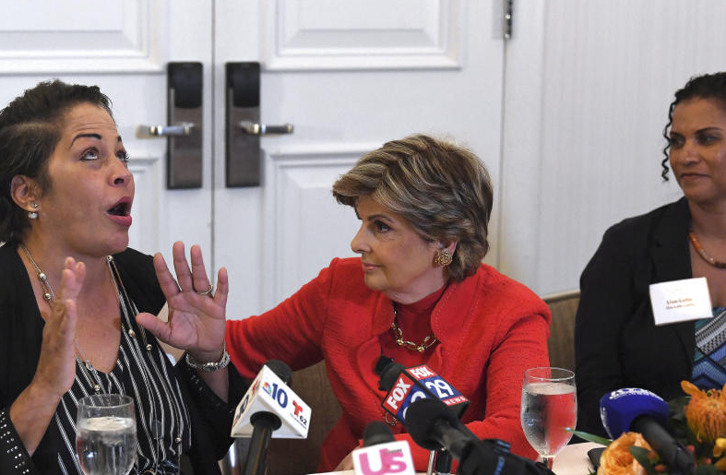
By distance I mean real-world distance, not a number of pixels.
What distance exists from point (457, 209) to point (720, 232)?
0.94 m

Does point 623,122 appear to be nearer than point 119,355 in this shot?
No

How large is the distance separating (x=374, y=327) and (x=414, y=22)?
5.41 feet

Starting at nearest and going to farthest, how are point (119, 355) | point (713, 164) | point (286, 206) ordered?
point (119, 355), point (713, 164), point (286, 206)

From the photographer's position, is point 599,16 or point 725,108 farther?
point 599,16

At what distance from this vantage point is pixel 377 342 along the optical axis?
2303 millimetres

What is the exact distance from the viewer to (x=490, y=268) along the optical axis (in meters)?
2.45

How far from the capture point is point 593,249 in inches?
160

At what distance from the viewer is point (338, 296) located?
238 cm

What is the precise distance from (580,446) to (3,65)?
205 cm

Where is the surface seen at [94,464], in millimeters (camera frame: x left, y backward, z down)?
(391, -1609, 331)

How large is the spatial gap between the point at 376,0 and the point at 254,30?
0.43 metres

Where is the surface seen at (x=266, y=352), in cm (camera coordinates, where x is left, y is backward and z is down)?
(22, -246, 26)

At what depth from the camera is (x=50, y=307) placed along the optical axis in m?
2.12

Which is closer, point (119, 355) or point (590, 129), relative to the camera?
point (119, 355)

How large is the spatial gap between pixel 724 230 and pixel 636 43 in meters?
1.29

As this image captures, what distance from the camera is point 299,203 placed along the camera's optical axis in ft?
11.8

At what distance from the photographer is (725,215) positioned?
2.86 metres

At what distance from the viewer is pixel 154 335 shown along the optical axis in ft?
7.20

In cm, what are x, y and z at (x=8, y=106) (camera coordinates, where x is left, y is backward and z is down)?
(70, -217, -26)

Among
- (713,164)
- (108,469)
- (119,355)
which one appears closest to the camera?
(108,469)

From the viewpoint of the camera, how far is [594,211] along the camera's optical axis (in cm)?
404

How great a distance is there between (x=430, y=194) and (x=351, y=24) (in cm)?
147
